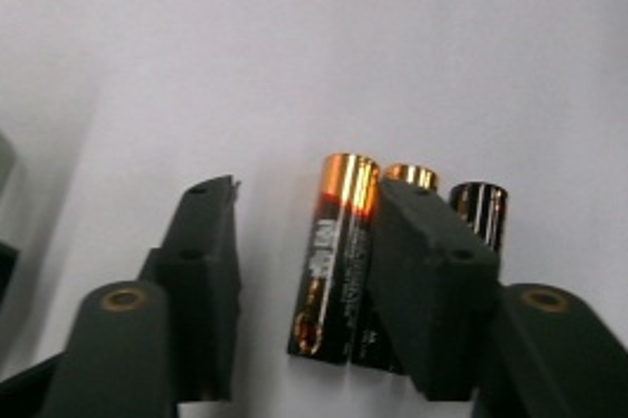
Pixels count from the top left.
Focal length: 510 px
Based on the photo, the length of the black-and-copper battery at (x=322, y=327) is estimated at 49 mm.
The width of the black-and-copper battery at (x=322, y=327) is 14 mm.
